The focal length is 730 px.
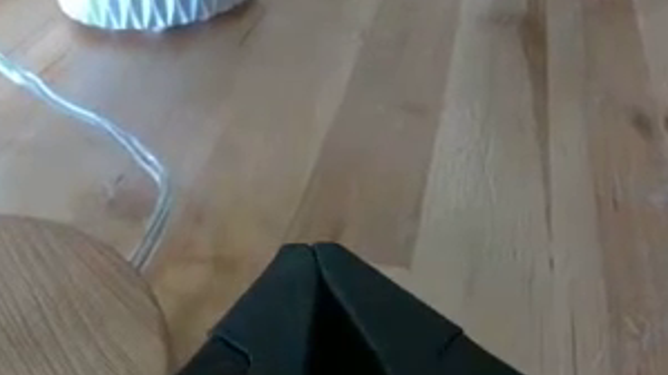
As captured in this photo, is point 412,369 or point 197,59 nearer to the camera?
point 412,369

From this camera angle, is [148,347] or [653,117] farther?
[653,117]

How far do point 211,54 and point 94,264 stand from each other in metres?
0.20

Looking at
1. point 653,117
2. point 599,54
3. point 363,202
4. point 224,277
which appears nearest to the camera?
point 224,277

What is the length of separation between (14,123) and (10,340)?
17.7cm

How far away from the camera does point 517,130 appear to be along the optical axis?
0.30 meters

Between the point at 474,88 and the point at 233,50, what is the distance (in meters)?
0.12

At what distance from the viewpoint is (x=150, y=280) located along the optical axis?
0.770 feet

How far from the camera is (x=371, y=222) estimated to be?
257 mm

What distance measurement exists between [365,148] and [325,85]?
0.171ft

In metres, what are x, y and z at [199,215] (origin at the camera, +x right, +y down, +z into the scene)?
(-0.049, 0.010, 0.261)

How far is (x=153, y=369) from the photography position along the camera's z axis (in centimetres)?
15.3

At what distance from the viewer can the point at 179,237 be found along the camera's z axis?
251 millimetres

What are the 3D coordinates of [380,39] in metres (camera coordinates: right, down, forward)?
(0.023, -0.075, 0.366)

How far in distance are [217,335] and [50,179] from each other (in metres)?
0.23

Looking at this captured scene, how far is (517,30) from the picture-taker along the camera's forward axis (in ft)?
1.22

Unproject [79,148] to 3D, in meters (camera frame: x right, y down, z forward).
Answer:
(-0.107, -0.016, 0.294)

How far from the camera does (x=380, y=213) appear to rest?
0.854 feet

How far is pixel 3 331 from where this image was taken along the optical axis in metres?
0.16

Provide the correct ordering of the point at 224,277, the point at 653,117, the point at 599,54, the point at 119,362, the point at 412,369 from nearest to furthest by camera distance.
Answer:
the point at 412,369 → the point at 119,362 → the point at 224,277 → the point at 653,117 → the point at 599,54

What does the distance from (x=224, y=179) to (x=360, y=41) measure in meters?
0.13

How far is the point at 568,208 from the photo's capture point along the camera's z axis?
0.26 metres

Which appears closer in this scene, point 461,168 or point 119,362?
point 119,362
